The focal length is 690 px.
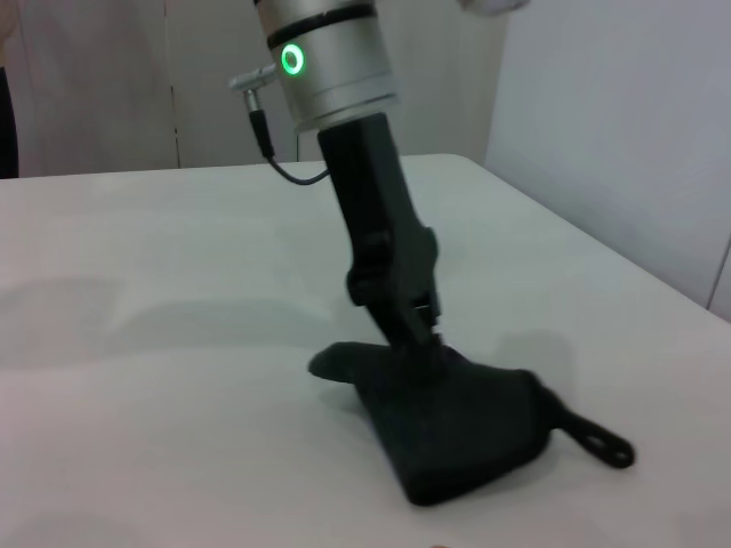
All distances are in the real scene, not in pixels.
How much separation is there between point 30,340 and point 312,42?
0.907 ft

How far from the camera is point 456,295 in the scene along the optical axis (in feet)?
1.82

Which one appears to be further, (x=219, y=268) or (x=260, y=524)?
(x=219, y=268)

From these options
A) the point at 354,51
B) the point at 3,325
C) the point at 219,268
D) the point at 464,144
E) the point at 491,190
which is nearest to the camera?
the point at 354,51

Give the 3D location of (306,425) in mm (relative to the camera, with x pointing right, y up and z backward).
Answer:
(-38, -86, -400)

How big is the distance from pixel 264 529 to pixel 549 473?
0.518 ft

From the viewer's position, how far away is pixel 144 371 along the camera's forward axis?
432mm

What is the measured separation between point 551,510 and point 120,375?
262mm

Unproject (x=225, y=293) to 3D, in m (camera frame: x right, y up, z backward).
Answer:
(-0.111, -0.013, -0.524)

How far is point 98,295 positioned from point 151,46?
1.37 metres

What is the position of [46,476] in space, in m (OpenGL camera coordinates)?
(-0.163, -0.100, -0.349)

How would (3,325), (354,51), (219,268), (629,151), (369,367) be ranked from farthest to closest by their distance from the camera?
1. (629,151)
2. (219,268)
3. (3,325)
4. (369,367)
5. (354,51)

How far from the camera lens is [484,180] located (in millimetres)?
811

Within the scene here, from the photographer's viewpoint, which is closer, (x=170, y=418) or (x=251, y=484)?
(x=251, y=484)

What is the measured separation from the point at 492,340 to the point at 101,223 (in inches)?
14.14

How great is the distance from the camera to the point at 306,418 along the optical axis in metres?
0.41

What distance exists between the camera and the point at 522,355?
48.6cm

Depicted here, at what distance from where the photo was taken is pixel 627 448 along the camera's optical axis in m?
0.39

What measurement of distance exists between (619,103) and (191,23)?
4.316 ft

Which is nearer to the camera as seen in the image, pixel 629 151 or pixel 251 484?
pixel 251 484

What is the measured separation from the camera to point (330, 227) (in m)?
0.65

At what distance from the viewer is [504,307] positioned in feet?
1.79

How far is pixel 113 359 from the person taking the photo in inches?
17.33
